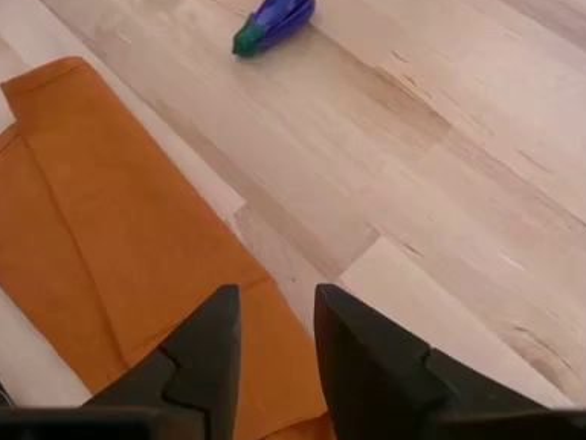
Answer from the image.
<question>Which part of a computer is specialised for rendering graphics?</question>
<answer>The GPU</answer>
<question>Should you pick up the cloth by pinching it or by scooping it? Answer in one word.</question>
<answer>Pinching</answer>
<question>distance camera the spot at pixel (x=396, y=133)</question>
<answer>It's 35.4cm away.</answer>
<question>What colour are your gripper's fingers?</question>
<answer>Black or dark grey</answer>
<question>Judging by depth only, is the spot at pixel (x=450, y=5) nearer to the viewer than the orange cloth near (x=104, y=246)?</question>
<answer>Nope</answer>
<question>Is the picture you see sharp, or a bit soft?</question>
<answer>A bit soft</answer>
